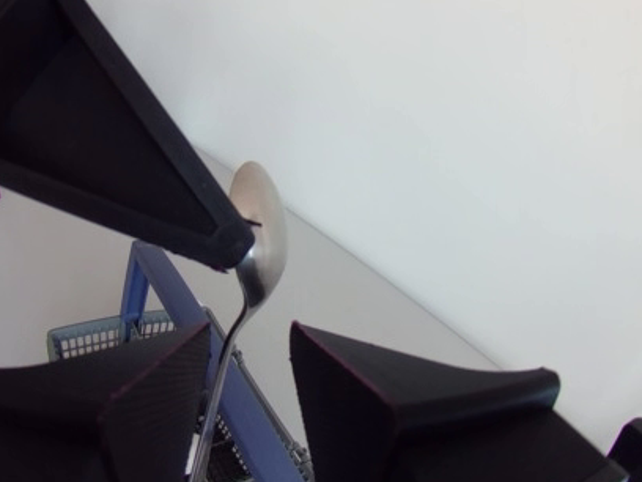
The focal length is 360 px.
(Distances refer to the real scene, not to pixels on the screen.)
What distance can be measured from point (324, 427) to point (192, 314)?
0.397 ft

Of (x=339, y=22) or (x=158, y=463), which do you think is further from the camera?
(x=339, y=22)

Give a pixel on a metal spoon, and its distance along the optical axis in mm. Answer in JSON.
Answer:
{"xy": [257, 230], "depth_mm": 89}

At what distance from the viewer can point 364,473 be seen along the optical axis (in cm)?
5.1

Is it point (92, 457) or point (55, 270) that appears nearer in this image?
point (92, 457)

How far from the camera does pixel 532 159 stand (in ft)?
1.79

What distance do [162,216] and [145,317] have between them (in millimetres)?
240

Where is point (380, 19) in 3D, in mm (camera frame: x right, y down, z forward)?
(136, -433, 609)

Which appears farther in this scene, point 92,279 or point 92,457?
point 92,279

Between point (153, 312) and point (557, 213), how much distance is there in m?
0.64

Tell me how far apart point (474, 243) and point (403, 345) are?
0.767 ft

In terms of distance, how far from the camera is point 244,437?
0.13 m

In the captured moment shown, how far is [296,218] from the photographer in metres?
0.80

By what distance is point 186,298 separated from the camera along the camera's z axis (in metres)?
0.18

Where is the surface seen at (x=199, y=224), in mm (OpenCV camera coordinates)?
(-27, -4, 77)

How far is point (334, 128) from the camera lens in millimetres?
728

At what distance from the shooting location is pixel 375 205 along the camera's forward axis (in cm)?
72.5

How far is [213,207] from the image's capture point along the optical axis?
75 millimetres
